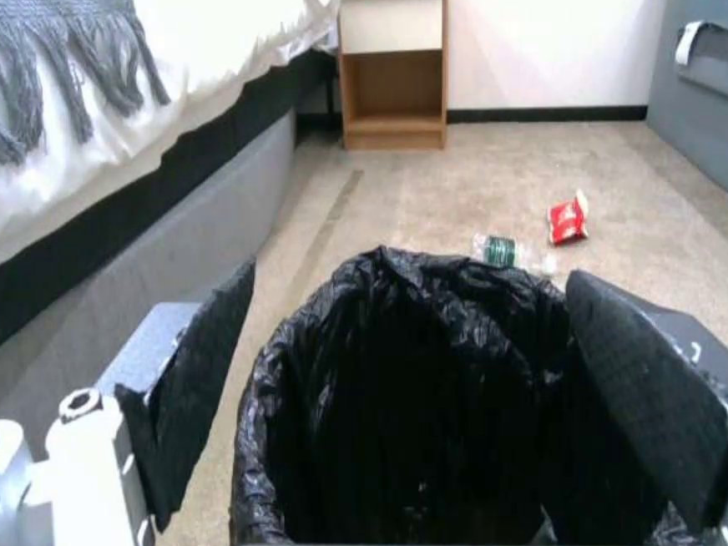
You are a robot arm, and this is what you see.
- the trash bin near (412, 399) observed depth (m): 0.37
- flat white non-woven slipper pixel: Not found
- d(point (590, 144), point (254, 507)) (m): 1.63
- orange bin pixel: No orange bin in this image
